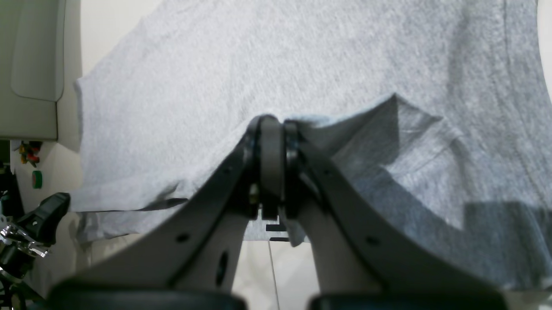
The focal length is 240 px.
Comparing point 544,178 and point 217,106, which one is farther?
point 217,106

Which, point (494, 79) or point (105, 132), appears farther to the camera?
point (105, 132)

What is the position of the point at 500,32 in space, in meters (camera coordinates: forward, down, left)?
(0.139, -0.074, -0.134)

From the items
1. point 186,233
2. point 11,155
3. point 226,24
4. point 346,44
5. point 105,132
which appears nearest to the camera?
point 186,233

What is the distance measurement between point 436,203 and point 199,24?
0.31 m

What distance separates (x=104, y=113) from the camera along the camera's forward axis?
43.8cm

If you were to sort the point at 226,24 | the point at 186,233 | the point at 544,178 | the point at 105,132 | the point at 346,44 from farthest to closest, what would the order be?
the point at 105,132 > the point at 226,24 > the point at 346,44 > the point at 544,178 > the point at 186,233

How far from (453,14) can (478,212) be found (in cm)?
12.8

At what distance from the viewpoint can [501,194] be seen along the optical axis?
5.36 inches

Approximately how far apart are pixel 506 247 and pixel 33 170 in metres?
1.07

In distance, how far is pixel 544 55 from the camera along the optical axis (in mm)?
128

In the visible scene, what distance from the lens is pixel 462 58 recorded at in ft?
0.49

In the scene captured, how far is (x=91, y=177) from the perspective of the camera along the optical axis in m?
0.47

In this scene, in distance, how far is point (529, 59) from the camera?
132 mm

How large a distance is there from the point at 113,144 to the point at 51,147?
0.38 meters

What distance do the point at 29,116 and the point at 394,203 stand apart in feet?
2.61

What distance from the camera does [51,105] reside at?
0.59 metres

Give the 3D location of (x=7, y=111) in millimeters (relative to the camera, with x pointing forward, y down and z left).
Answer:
(528, -100, 617)

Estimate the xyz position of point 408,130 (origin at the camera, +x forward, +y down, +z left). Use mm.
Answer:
(153, -16, -85)

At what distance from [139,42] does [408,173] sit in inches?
16.58

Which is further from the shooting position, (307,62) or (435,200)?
(307,62)

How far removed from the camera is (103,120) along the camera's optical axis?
44.0 centimetres

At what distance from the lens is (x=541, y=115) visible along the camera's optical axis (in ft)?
0.42
